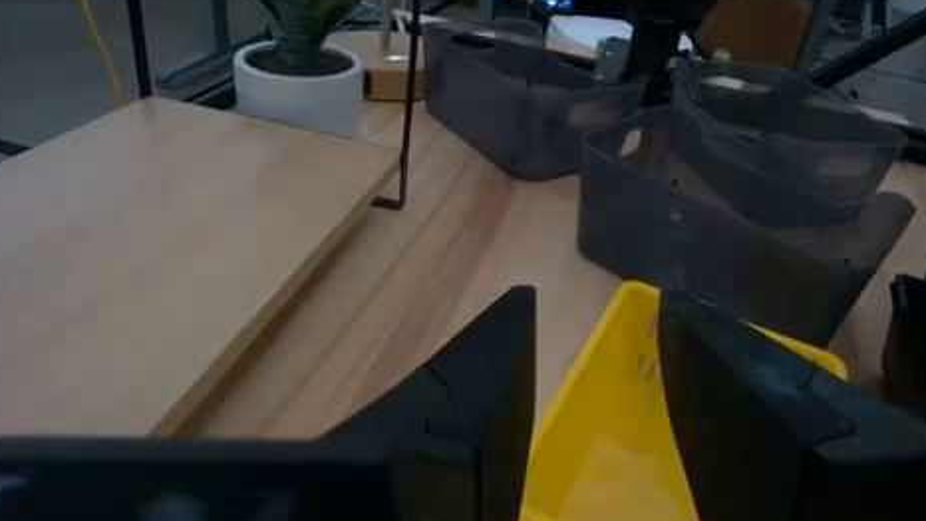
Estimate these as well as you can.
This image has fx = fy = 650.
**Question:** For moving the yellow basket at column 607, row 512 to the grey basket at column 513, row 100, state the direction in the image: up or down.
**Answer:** up

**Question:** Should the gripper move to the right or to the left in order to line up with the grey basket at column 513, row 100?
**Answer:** left

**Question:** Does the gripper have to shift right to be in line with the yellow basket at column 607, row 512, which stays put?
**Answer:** yes

